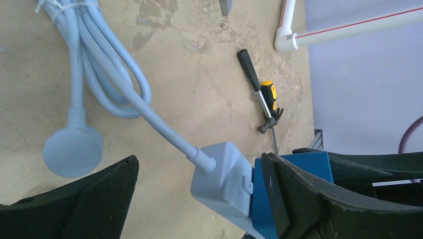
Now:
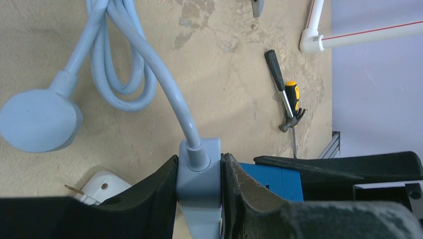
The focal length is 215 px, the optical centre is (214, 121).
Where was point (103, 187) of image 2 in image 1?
hidden
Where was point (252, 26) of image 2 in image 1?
[222, 25]
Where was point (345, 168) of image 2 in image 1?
moved
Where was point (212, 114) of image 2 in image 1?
[181, 118]
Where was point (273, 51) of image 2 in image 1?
[245, 50]
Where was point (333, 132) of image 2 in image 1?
[316, 131]
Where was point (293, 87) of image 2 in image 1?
[269, 87]
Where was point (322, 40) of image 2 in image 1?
[296, 38]
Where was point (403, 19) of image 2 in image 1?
[372, 16]
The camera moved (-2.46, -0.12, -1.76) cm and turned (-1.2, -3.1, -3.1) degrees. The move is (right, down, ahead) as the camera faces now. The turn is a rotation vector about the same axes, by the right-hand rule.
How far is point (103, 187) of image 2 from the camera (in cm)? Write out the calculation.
Match in image 1: hidden, so can't triangulate
Estimated depth ≈ 19.4 cm
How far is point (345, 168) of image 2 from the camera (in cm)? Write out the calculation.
Match in image 1: it moved, so can't triangulate
Estimated depth ≈ 17.6 cm
